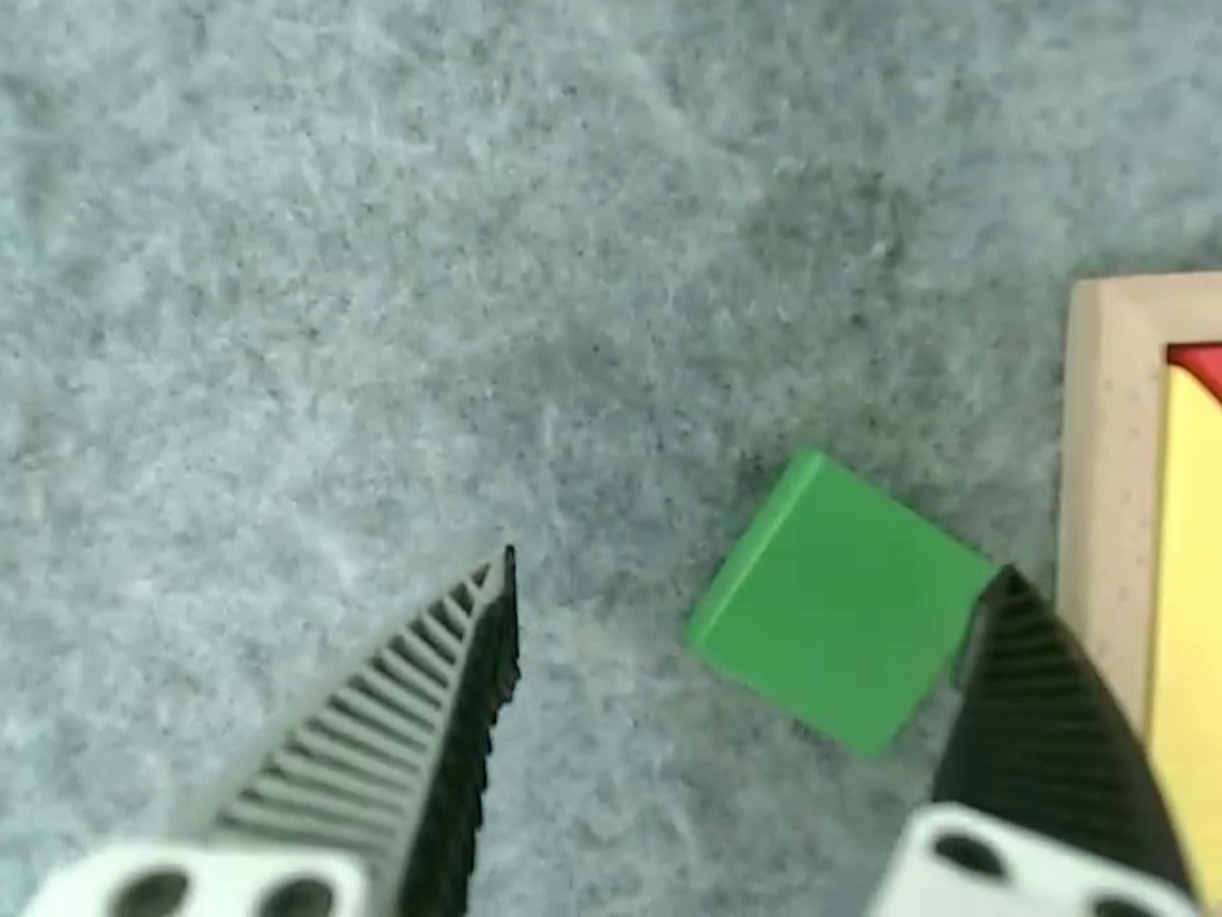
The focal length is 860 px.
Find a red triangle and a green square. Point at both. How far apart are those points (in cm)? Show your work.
Red triangle: at (1194, 358), depth ≈ 11.7 cm
Green square: at (837, 606), depth ≈ 12.0 cm
Offset in the image plane ≈ 5.8 cm
Depth offset = 12.0 - 11.7 = 0.3 cm
Straight-line distance = √(offset in the image plane² + depth offset²) = √(5.8² + 0.3²) = 5.8 cm
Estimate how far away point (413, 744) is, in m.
0.090
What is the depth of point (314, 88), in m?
0.114
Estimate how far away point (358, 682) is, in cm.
9.9
